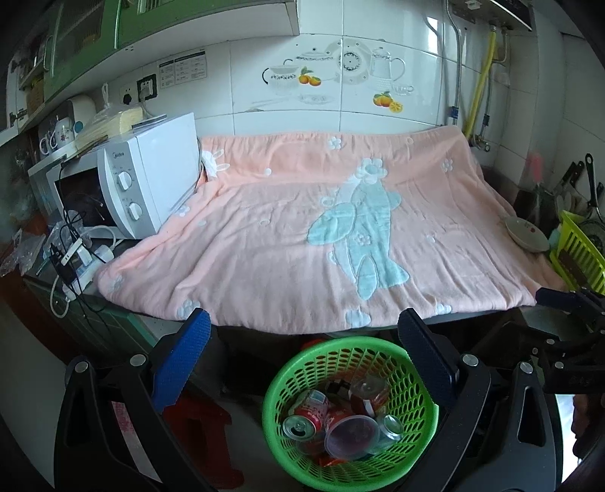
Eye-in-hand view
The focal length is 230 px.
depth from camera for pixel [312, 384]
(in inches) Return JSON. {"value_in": 16.4}
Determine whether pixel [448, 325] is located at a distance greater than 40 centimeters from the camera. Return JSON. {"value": true}
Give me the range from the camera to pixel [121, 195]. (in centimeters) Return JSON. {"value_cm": 37.6}
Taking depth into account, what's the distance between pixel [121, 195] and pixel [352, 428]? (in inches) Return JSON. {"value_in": 24.4}
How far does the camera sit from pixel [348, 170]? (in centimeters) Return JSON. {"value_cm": 68.0}
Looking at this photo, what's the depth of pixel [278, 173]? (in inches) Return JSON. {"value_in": 27.2}
